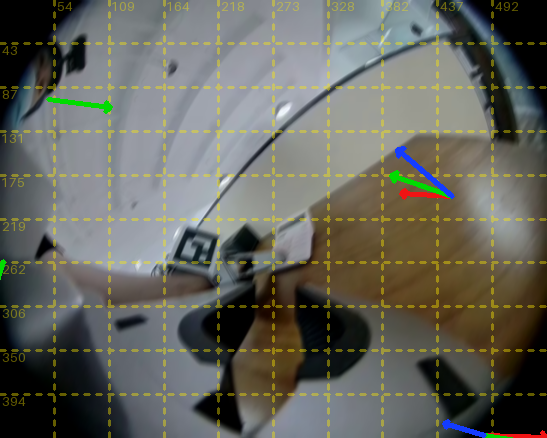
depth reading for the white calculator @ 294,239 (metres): 0.30
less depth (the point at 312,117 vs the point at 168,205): point at 312,117
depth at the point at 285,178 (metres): 0.42
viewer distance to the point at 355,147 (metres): 0.32
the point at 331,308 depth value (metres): 0.06
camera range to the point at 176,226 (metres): 4.49
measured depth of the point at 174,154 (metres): 2.93
